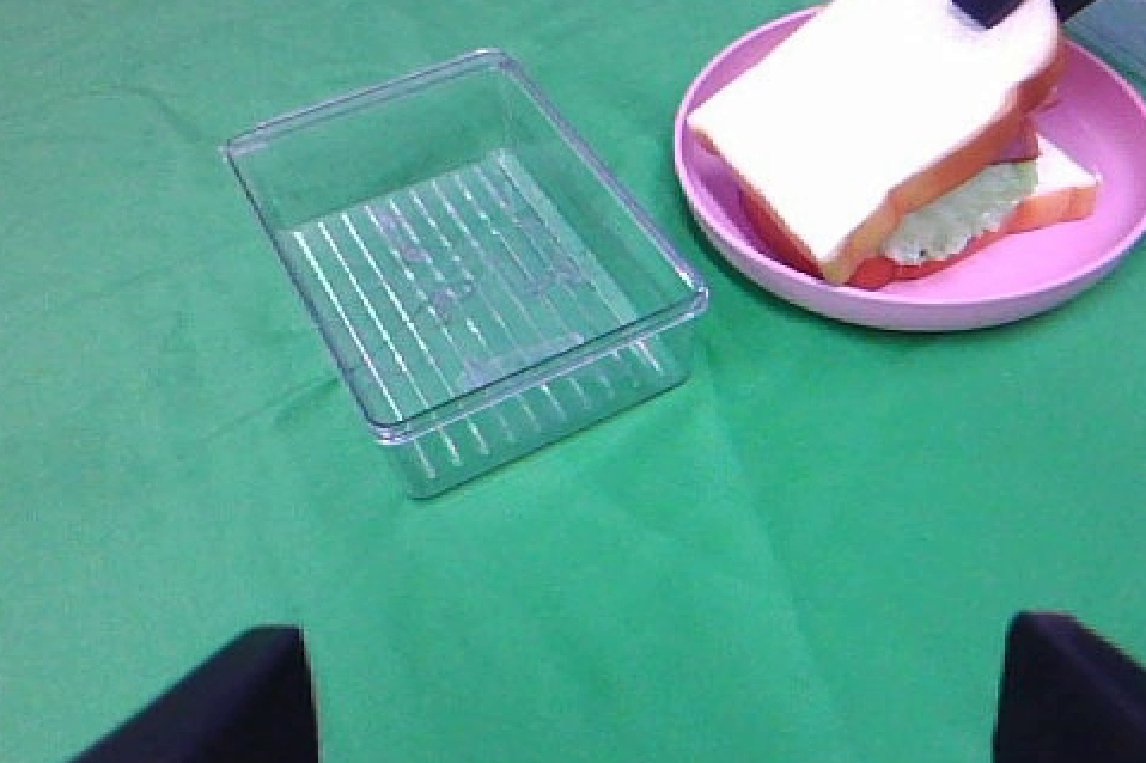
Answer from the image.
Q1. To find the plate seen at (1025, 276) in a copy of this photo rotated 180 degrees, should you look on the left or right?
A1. left

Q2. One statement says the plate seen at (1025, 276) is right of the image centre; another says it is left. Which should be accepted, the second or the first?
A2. the first

